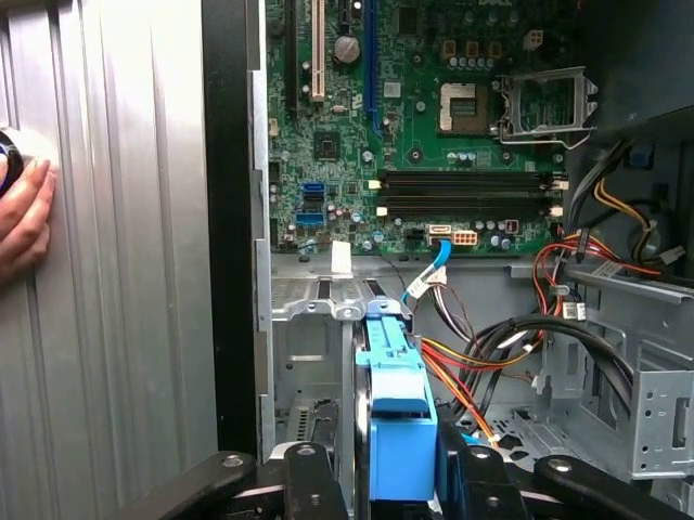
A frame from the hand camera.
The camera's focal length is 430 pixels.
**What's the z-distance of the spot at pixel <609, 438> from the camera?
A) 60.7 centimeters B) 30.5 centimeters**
B

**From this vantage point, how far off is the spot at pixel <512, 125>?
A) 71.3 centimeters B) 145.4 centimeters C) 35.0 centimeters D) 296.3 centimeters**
C

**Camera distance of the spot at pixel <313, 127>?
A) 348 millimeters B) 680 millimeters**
A

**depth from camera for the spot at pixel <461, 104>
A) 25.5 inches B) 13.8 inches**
B

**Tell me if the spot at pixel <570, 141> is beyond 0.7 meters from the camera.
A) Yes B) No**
B

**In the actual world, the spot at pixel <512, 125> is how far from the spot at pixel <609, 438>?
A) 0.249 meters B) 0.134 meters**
A

